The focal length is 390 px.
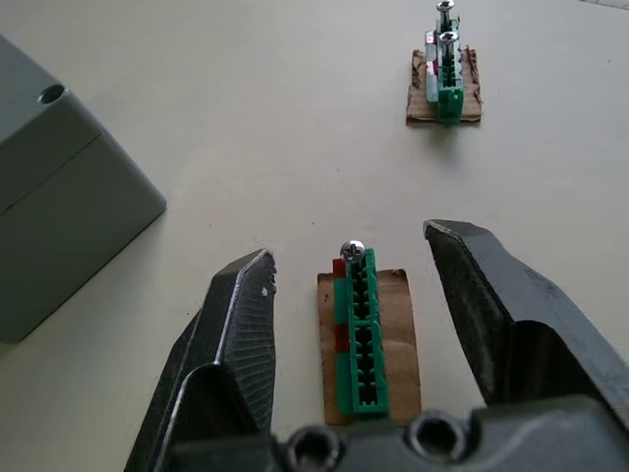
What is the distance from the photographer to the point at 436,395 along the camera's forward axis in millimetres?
100

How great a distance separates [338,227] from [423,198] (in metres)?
0.029

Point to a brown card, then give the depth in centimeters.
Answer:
(401, 344), 10.4 centimeters

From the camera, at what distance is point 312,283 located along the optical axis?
0.122 m

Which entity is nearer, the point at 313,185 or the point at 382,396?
the point at 382,396

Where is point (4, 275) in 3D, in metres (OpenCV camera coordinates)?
(-0.096, 0.013, 0.117)

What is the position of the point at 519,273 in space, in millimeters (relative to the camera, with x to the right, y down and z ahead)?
(37, 7, 69)

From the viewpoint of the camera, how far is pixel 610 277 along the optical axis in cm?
10.2

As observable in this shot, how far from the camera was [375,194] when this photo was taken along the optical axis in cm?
13.0

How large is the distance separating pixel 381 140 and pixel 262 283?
0.072 meters

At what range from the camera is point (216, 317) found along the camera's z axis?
72mm

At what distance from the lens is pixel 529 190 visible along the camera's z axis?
12.2cm

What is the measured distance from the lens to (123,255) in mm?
144

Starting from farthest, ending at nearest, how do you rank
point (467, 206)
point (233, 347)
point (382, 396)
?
point (467, 206)
point (382, 396)
point (233, 347)

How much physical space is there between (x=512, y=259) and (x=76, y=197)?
124mm

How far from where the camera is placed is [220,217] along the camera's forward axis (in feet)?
0.474

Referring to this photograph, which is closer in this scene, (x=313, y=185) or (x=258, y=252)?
(x=258, y=252)

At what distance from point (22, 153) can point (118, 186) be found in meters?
0.031
